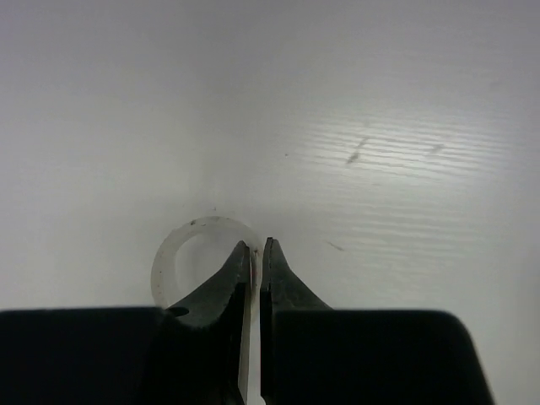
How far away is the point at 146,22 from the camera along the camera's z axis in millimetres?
200

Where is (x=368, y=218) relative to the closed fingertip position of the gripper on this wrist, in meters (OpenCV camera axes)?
(0.060, -0.012, 0.039)

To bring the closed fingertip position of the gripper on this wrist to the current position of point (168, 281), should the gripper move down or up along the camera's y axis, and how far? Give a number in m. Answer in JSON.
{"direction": "down", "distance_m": 0.027}

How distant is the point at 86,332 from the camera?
3.3 cm

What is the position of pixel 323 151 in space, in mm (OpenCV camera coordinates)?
(30, -31, 191)

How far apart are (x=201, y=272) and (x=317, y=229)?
0.240 ft

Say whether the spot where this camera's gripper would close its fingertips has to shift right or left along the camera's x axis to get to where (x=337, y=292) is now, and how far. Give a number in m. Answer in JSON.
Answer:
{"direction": "right", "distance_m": 0.043}

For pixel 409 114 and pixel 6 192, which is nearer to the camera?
pixel 409 114

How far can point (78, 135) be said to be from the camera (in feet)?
0.673

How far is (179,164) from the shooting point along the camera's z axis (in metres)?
0.199

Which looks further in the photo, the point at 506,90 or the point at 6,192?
the point at 6,192

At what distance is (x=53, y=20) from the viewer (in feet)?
0.676

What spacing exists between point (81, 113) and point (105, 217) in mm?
66

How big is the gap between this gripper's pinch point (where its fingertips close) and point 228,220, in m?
0.053

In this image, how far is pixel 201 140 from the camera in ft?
0.648

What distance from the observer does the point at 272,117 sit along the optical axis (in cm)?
19.3

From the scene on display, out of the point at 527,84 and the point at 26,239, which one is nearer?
the point at 527,84

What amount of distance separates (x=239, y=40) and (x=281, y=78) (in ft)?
0.112

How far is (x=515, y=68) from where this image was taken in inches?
7.09

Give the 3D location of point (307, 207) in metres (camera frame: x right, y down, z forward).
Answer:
(0.021, 0.001, 0.192)

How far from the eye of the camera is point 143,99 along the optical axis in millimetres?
201

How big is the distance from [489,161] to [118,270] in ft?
0.736

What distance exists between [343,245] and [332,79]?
95 millimetres

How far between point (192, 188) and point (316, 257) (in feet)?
0.273

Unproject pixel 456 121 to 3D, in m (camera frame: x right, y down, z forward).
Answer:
(0.102, -0.046, 0.183)
